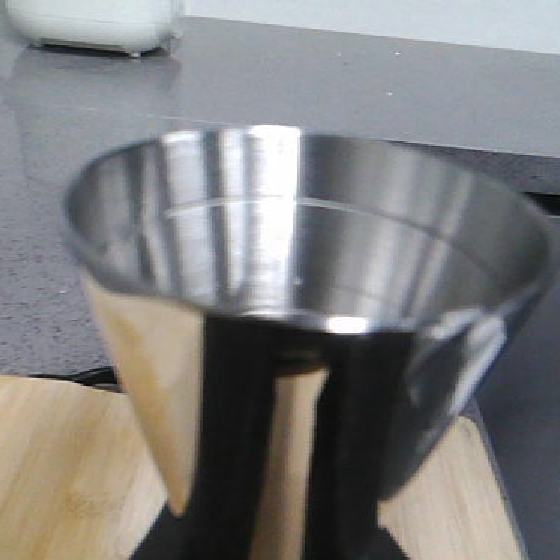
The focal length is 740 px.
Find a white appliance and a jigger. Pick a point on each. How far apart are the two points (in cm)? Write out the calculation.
White appliance: at (123, 26), depth ~ 89.5 cm
Jigger: at (307, 296), depth ~ 12.9 cm
Difference in the image plane ~ 40.2 cm
Depth difference = 89.5 - 12.9 = 76.6 cm
Straight-line distance = sqrt(difference in the image plane**2 + depth difference**2) = sqrt(40.2**2 + 76.6**2) = 86.5 cm
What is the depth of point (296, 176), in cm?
12.3
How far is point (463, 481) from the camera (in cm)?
29.1
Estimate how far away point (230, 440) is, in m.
0.07
